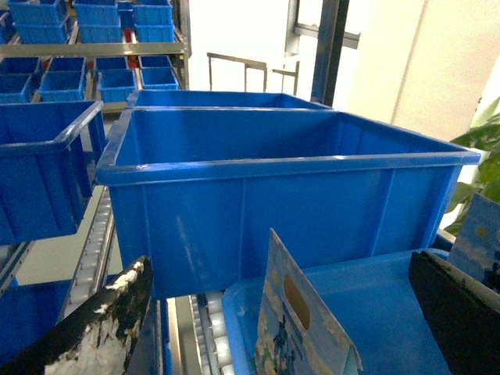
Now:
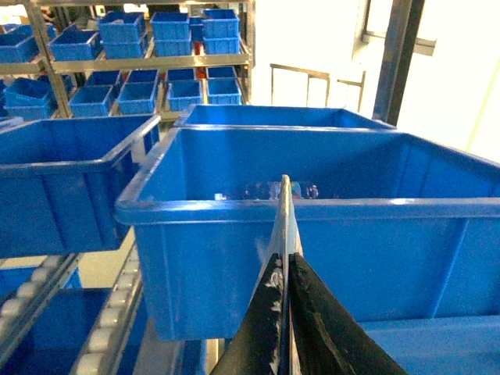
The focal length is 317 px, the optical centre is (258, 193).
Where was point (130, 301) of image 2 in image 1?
[97, 278]
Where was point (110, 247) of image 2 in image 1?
[67, 231]
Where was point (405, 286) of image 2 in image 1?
[349, 231]
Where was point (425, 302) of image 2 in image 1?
[365, 244]
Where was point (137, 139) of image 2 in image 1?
[84, 123]
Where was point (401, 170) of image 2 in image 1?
[338, 145]
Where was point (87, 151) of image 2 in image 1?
[21, 141]
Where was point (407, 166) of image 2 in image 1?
[342, 140]
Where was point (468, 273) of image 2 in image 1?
[396, 216]
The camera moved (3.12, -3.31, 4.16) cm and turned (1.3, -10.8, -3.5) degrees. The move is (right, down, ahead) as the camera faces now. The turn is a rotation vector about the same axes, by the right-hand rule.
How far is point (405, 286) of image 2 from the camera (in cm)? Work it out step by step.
Same point in image 1: (349, 231)
Lens distortion: small
Corrected for the turn = (349, 231) rotated by (-1.3, 10.8, 3.5) degrees = (416, 249)
Disparity in y = 249 - 286 = -37 px
Pixels from centre = 249 - 193 = 56 px
Depth = (focal length * move down - pixels from centre * move ahead) / disparity = (317 * (-3.31) - 56 * 4.16) / (-37) = (-1049.27 - 232.96) / (-37) = -1282.23 / (-37) = 34.7 cm
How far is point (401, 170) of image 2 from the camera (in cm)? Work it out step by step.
Same point in image 1: (338, 145)
Lens distortion: small
Corrected for the turn = (338, 145) rotated by (-1.3, 10.8, 3.5) degrees = (408, 156)
Disparity in y = 156 - 170 = -14 px
Pixels from centre = 156 - 193 = -37 px
Depth = (focal length * move down - pixels from centre * move ahead) / disparity = (317 * (-3.31) - (-37) * 4.16) / (-14) = (-1049.27 - (-153.92)) / (-14) = -895.35 / (-14) = 64.0 cm
